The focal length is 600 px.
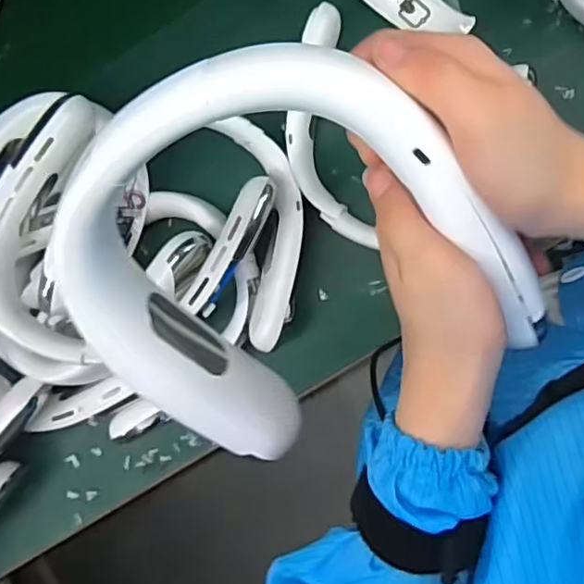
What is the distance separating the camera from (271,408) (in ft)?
1.148

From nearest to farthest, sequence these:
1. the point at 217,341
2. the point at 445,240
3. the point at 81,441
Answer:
the point at 445,240 → the point at 217,341 → the point at 81,441

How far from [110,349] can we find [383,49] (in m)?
0.178

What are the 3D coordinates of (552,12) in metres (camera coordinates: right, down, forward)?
(0.246, -0.263, 0.506)

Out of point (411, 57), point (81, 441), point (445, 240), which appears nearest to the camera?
point (411, 57)

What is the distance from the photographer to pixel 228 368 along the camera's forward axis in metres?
0.335

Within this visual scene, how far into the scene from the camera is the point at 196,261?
0.535 meters

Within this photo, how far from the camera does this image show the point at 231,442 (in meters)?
0.336

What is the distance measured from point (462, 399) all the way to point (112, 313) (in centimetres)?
15.6

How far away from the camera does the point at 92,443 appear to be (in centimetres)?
66.6

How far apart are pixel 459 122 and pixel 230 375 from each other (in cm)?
18.7

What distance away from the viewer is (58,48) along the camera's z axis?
0.704 metres

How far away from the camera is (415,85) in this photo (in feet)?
0.721

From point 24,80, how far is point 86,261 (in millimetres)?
560

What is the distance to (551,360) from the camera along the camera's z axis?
35.3 centimetres

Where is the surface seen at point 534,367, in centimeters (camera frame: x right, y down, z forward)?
(14.6, 4.3, 35.8)

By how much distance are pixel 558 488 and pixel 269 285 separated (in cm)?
32.4

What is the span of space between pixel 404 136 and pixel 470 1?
1.324 feet

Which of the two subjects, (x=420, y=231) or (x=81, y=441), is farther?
(x=81, y=441)

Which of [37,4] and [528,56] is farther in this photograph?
[37,4]

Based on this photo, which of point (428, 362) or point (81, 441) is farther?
point (81, 441)

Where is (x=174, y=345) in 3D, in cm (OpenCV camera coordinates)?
(-5.6, 2.3, 31.0)

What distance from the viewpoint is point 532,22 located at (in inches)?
20.25
